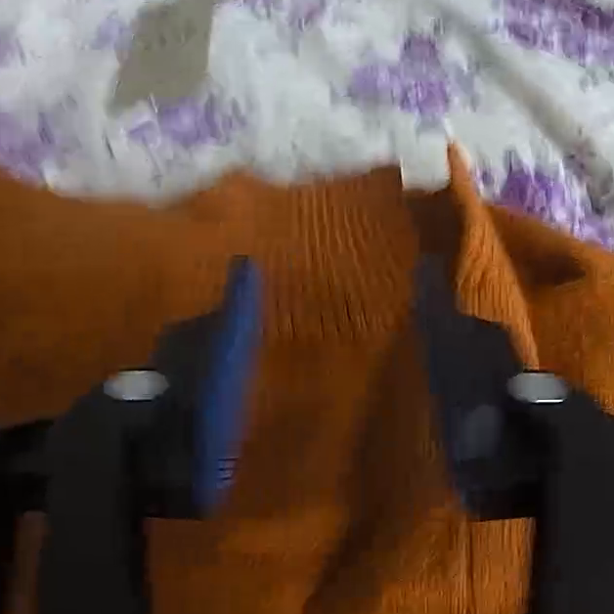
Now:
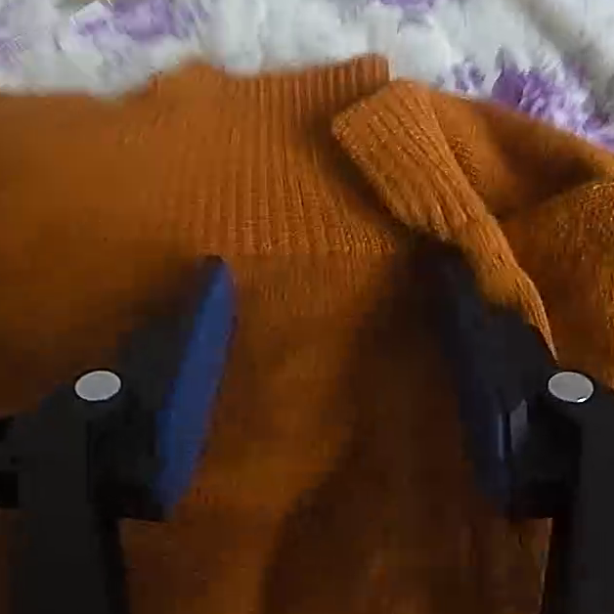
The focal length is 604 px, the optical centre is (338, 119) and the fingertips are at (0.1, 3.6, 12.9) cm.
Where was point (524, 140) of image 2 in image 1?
[525, 239]
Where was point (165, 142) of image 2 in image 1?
[215, 254]
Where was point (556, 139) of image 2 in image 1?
[554, 237]
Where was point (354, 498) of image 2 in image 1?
[367, 549]
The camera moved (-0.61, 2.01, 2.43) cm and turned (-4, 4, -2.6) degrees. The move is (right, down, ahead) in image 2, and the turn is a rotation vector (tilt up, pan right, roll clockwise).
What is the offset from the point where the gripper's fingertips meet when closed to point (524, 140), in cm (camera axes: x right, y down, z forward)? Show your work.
Same point in image 1: (525, 239)
Lens distortion: too large to triangulate
Depth ≈ 13.1 cm
Right of the camera ≈ 4.2 cm
Down from the camera ≈ 0.5 cm
From the fingertips = (right, down, depth) - fingertips = (4.2, 0.5, 13.1) - (0.1, 3.6, 12.9) = (4.1, -3.1, 0.2) cm
Would the fingertips close on that exact spot? no
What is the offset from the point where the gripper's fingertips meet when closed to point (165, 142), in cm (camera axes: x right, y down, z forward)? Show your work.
Same point in image 1: (215, 254)
Lens distortion: small
Corrected for the turn = (215, 254) rotated by (4, -4, 2.6) degrees = (167, 206)
Parallax in y = 206 - 142 = 64 px
Pixels from centre = 206 - 119 = 87 px
Depth = (focal length · move down - pixels from centre · move ahead) / parallax = (604 · 2.01 - 87 · 2.43) / 64 = (1214.04 - 211.41) / 64 = 1002.63 / 64 = 15.7 cm
Right of the camera = (x - centre x) · depth / focal length = (165 - 338) · 15.7 / 604 = -4.5 cm
Down from the camera = (y - centre y) · depth / focal length = (142 - 119) · 15.7 / 604 = 0.6 cm
From the fingertips = (right, down, depth) - fingertips = (-4.5, 0.6, 15.7) - (0.1, 3.6, 12.9) = (-4.6, -3.0, 2.8) cm
Would the fingertips close on that exact spot? no
